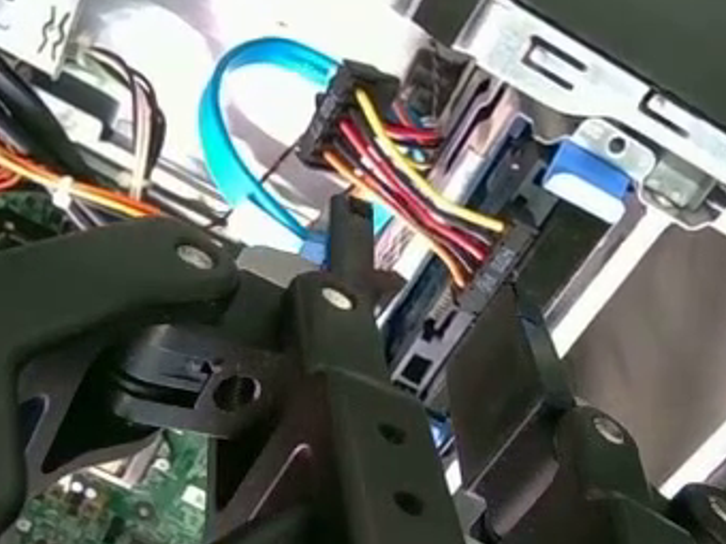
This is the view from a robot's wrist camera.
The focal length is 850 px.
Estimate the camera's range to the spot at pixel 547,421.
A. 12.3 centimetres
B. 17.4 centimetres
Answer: A
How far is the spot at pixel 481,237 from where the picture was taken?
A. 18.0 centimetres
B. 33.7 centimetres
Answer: A
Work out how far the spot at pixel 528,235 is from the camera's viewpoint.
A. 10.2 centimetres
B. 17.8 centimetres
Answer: B
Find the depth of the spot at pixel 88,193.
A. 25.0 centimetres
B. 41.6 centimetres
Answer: A
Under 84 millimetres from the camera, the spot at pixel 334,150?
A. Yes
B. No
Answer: B
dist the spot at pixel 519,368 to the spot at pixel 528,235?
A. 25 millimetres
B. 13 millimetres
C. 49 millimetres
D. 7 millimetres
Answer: C
